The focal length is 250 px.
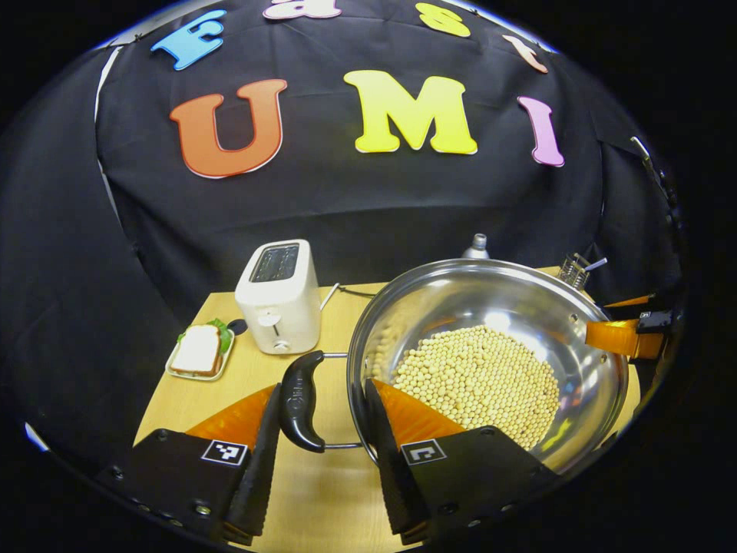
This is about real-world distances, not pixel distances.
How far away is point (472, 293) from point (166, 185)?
70.6 cm

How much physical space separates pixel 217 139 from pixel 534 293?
0.688m

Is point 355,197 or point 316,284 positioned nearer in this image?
point 316,284

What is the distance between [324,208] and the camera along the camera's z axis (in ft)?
1.957

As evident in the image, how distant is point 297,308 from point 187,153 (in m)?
0.516

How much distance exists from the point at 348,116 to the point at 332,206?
27.1 cm

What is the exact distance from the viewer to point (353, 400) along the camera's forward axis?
124mm

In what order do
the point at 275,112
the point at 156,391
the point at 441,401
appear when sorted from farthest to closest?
the point at 275,112 > the point at 156,391 > the point at 441,401

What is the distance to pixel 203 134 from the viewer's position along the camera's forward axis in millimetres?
390

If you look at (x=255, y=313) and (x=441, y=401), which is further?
(x=255, y=313)

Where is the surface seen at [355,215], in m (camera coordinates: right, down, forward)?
(-0.030, -0.181, 0.622)

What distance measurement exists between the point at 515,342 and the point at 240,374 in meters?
0.429

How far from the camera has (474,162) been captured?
0.587 meters

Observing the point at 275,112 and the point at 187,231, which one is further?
the point at 187,231

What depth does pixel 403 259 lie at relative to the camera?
28.13 inches

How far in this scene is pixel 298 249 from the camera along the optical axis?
1.537ft

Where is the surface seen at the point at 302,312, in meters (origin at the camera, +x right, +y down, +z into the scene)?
(-0.103, 0.064, 0.369)

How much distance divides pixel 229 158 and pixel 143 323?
585 millimetres

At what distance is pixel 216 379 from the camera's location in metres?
0.338

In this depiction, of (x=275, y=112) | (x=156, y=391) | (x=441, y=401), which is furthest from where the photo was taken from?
(x=275, y=112)

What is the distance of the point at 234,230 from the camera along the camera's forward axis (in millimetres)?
561

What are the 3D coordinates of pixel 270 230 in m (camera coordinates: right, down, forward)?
(-0.252, -0.138, 0.592)

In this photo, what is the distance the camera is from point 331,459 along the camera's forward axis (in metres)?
0.242
